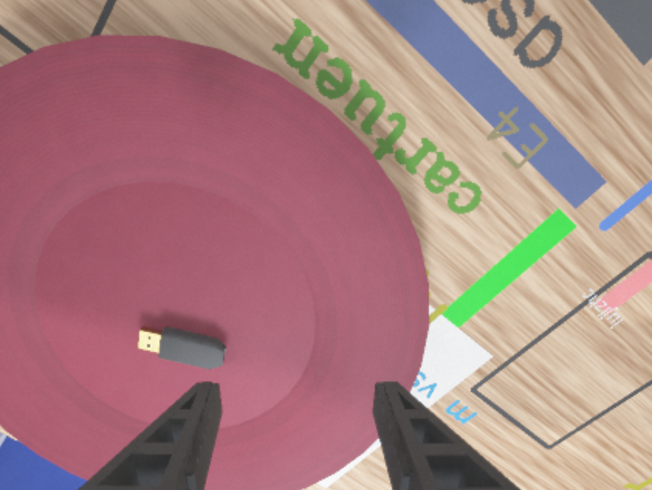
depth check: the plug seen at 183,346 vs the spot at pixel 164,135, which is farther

the plug seen at 183,346

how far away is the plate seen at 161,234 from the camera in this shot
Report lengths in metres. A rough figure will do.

0.18 m

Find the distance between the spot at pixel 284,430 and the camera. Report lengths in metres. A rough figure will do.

0.21 m

